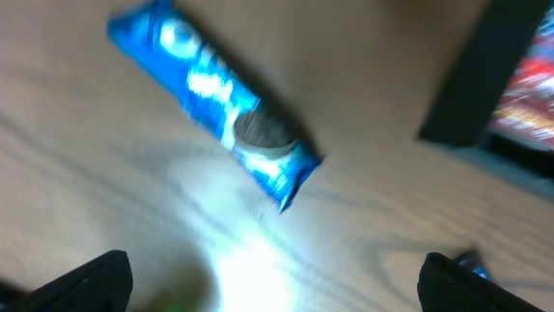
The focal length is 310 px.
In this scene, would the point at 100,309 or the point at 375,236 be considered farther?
the point at 375,236

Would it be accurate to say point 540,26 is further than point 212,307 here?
No

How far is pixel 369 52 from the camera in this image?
0.250 metres

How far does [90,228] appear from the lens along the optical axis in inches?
11.01

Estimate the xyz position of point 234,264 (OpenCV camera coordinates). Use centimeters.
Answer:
(-3.8, 9.6, 27.8)

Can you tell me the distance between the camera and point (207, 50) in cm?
22.4

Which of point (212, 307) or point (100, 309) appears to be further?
point (212, 307)

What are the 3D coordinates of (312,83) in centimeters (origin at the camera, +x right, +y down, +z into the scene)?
(2.8, -5.9, 25.5)

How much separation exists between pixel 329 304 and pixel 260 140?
0.541 ft

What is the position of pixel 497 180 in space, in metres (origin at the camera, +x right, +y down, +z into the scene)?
(0.182, 0.020, 0.258)

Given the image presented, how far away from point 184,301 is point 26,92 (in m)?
0.231

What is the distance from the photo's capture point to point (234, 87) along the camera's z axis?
8.70 inches

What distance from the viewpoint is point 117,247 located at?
0.281 m

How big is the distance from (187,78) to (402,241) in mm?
218

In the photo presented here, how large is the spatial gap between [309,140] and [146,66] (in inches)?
5.39

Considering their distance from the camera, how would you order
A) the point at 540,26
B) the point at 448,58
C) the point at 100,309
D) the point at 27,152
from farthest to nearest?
1. the point at 27,152
2. the point at 448,58
3. the point at 540,26
4. the point at 100,309

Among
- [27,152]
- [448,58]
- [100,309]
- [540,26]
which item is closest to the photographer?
[100,309]

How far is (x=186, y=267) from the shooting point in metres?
0.280

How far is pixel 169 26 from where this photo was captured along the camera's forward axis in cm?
21.9

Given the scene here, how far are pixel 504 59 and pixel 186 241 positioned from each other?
0.276 meters

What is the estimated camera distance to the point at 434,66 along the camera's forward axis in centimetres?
25.0

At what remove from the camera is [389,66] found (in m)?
0.251

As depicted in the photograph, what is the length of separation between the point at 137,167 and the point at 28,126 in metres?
0.103
